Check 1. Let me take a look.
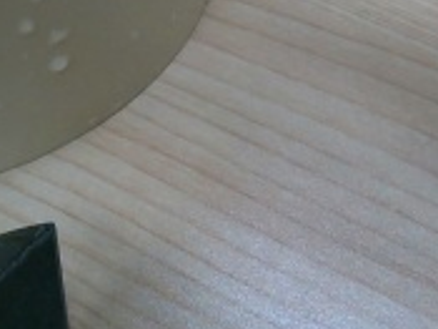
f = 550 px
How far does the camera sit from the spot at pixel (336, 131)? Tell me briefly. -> 4.6 in, roughly.
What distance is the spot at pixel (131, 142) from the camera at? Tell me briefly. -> 4.8 in from the camera.
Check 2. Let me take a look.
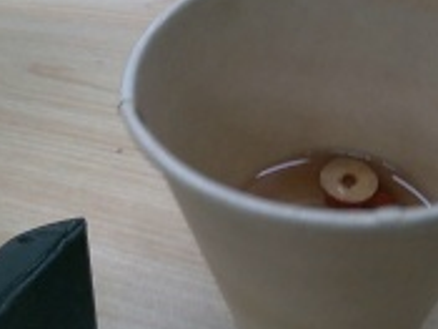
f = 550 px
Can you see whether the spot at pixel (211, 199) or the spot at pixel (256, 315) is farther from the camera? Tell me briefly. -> The farther one is the spot at pixel (256, 315).
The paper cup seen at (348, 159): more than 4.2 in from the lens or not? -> Yep
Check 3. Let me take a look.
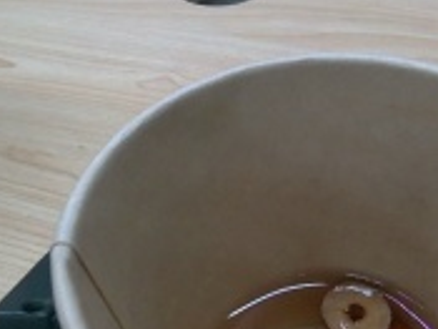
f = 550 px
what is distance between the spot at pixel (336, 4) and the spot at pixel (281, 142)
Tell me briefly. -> It comes to 8.1 in.
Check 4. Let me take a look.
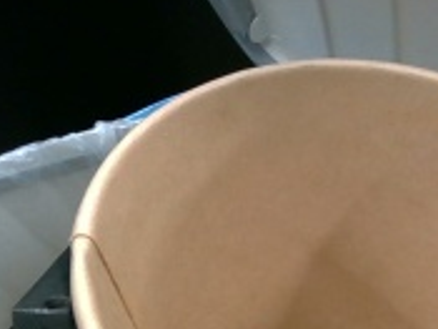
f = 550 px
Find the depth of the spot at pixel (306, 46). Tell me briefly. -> Looks like 9.0 in.
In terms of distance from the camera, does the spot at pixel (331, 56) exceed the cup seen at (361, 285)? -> Yep
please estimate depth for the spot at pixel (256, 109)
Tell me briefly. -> Roughly 3.9 in.
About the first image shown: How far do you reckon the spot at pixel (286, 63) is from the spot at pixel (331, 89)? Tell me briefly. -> 0.5 in
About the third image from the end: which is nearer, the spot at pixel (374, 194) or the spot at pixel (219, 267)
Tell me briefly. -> The spot at pixel (219, 267) is nearer.
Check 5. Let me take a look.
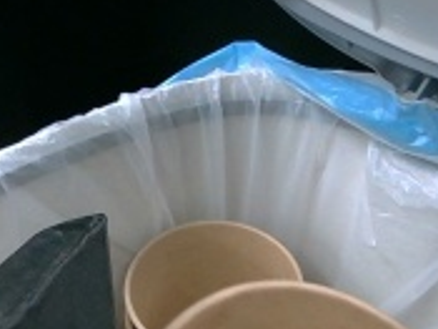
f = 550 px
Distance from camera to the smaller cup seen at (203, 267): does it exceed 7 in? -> Yep
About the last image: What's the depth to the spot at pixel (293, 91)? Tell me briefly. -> I'd say 9.3 in.
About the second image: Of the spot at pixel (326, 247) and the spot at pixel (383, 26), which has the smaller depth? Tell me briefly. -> The spot at pixel (326, 247) sits closer.
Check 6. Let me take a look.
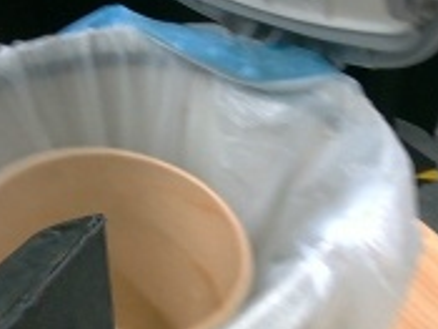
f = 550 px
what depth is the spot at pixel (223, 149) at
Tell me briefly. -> I'd estimate 11.1 in.
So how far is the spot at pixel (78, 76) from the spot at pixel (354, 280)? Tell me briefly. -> I'd say 7.5 in.
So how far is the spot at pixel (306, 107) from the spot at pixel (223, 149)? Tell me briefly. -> Close to 2.3 in.
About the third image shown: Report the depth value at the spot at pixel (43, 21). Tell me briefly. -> Close to 11.7 in.
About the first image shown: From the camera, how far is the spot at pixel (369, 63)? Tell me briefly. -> It's about 5.0 in away.
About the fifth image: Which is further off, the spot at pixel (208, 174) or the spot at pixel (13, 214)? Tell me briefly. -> The spot at pixel (208, 174) is deeper.
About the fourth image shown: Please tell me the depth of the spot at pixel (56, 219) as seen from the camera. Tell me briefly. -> It's 9.4 in away.
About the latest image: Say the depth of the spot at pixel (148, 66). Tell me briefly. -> The depth is 11.7 in.
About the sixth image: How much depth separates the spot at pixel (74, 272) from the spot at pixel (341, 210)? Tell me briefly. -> About 3.3 in further away.
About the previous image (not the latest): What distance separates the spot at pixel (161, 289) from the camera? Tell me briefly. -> Depth: 9.6 in.
